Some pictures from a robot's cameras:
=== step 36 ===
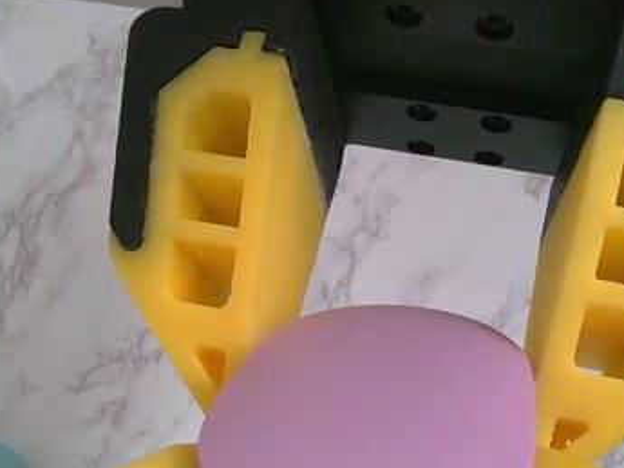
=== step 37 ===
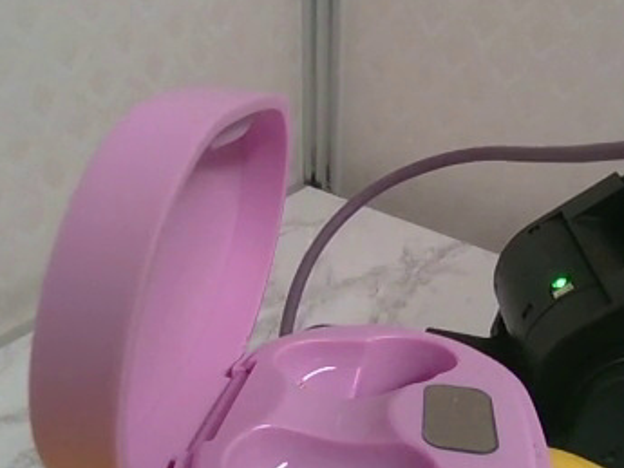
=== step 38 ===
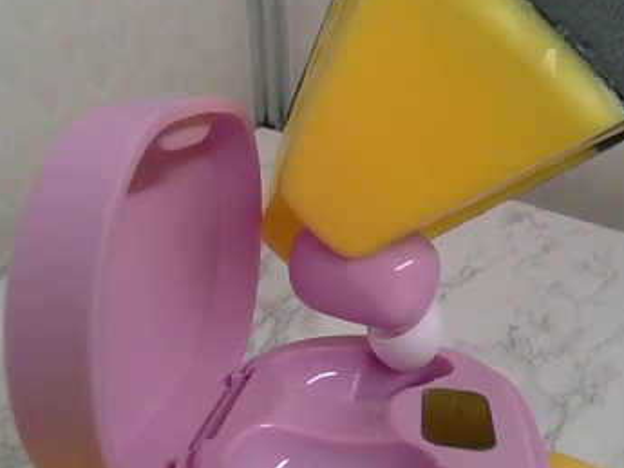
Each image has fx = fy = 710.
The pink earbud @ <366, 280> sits 93 millimeters from the camera.
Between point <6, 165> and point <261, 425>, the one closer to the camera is point <261, 425>.
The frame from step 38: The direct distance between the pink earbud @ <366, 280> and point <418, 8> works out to 35 millimeters.
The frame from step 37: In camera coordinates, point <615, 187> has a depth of 245 millimeters.
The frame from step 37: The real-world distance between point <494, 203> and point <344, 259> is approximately 211 millimeters.
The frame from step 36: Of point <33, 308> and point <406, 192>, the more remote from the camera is point <406, 192>.
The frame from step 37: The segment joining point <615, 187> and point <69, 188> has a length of 560 millimeters.
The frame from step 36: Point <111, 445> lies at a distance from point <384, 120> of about 315 millimeters.
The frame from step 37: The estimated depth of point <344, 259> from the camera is 775 millimeters.
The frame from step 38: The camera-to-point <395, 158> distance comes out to 85 millimeters.
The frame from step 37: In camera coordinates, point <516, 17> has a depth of 754 millimeters.
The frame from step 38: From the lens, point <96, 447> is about 63 millimeters away.
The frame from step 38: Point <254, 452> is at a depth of 79 millimeters.
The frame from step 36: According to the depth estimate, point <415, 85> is 147 millimeters from the camera.
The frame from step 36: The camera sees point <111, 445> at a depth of 404 millimeters.
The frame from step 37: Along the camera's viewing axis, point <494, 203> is 852 millimeters out.
